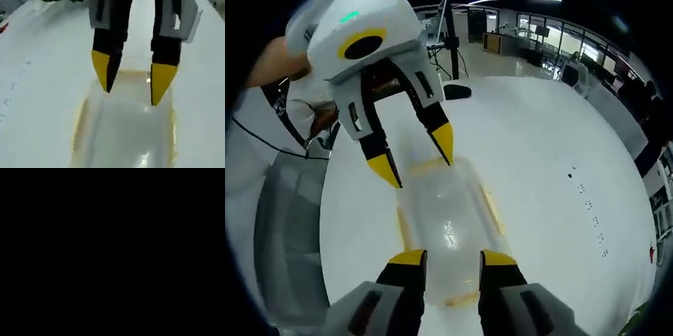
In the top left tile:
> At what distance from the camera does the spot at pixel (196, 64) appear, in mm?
311 millimetres from the camera.
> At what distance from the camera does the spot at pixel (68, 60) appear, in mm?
366 millimetres from the camera.
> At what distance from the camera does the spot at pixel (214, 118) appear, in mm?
226 millimetres from the camera.
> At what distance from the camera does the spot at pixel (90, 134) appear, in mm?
241 millimetres from the camera.
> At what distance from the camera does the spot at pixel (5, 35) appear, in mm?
593 millimetres from the camera.
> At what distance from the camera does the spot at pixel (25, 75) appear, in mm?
363 millimetres from the camera.
